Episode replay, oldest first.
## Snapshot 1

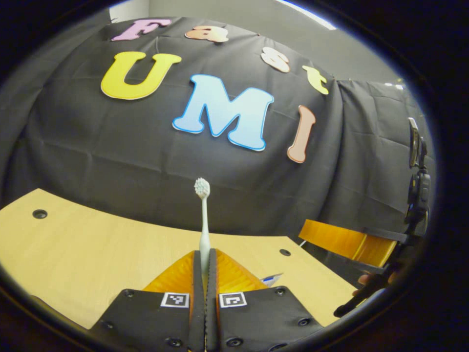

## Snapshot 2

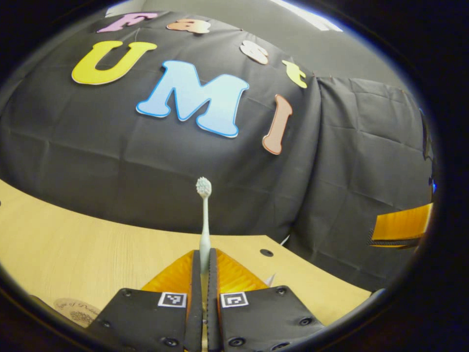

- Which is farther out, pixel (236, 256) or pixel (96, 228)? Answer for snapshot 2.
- Pixel (236, 256).
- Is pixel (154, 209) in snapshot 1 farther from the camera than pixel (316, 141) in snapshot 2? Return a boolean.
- False
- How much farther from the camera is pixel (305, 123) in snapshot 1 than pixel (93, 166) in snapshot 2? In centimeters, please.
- 40.0 centimetres.
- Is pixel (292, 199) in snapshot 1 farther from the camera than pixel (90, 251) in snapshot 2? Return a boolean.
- True
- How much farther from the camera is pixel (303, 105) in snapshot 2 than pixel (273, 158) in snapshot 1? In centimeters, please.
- 13.7 centimetres.
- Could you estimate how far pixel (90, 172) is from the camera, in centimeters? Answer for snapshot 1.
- 41.7 centimetres.
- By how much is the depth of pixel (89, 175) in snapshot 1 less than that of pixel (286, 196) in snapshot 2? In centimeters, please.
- 37.5 centimetres.
